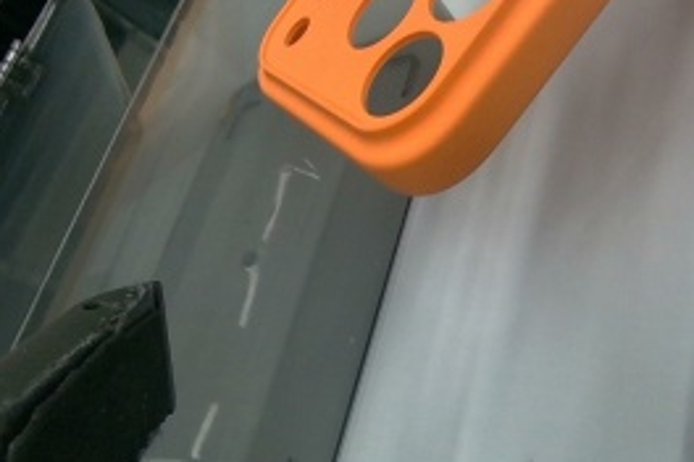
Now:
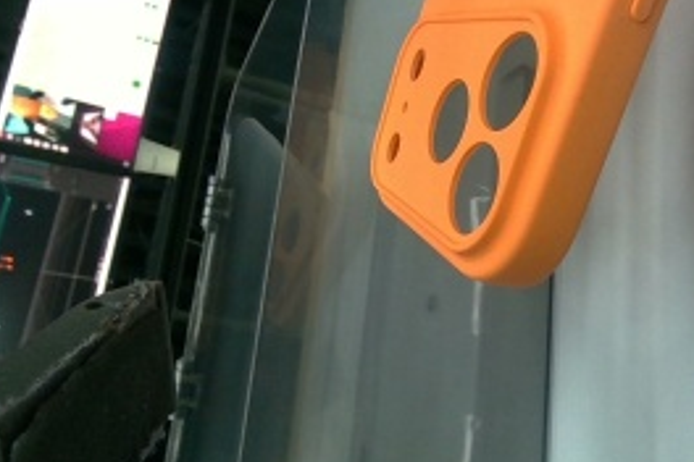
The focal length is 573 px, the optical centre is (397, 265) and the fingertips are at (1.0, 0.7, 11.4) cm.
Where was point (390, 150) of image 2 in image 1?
[291, 34]
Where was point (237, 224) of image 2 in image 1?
[33, 108]
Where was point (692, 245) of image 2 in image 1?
[535, 246]
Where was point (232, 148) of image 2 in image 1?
[55, 19]
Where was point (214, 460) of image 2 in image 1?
out of view
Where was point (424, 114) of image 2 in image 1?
[350, 2]
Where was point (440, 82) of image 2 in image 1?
out of view
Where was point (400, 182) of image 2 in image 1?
[299, 65]
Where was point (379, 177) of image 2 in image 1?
[270, 59]
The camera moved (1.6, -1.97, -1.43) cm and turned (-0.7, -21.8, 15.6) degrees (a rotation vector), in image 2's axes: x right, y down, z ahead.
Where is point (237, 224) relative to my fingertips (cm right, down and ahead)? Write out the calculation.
Match in image 1: (33, 108)
Lens distortion: small
Corrected for the turn = (33, 108) rotated by (0.7, 21.8, -15.6) degrees = (263, 186)
Parallax in y = 186 - 224 = -38 px
Pixels from centre = 186 - 265 = -79 px
Depth = (focal length * move down - pixels from centre * move ahead) / parallax = (573 * (-1.97) - (-79) * (-1.43)) / (-38) = (-1128.81 - 112.97) / (-38) = -1241.78 / (-38) = 32.7 cm
Right of the camera = (x - centre x) * depth / focal length = (237 - 397) * 32.7 / 573 = -9.1 cm
Down from the camera = (y - centre y) * depth / focal length = (224 - 265) * 32.7 / 573 = -2.3 cm
From the fingertips = (right, down, depth) - fingertips = (-9.1, -2.3, 32.7) - (1.0, 0.7, 11.4) = (-10.1, -3.0, 21.3) cm
Between the fingers? no
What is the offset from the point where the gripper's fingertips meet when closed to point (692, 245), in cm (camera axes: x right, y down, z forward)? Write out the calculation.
Match in image 1: (535, 246)
Lens distortion: small
Corrected for the turn = (535, 246) rotated by (0.7, 21.8, -15.6) degrees = (786, 158)
Parallax in x = 786 - 692 = 94 px
Pixels from centre = 786 - 397 = 389 px
Depth = (focal length * move right - pixels from centre * move ahead) / parallax = (573 * 1.6 - 389 * (-1.43)) / 94 = (916.8 - (-556.27)) / 94 = 1473.07 / 94 = 15.7 cm
Right of the camera = (x - centre x) * depth / focal length = (692 - 397) * 15.7 / 573 = 8.1 cm
Down from the camera = (y - centre y) * depth / focal length = (245 - 265) * 15.7 / 573 = -0.5 cm
From the fingertips = (right, down, depth) - fingertips = (8.1, -0.5, 15.7) - (1.0, 0.7, 11.4) = (7.1, -1.2, 4.3) cm
Between the fingers? no
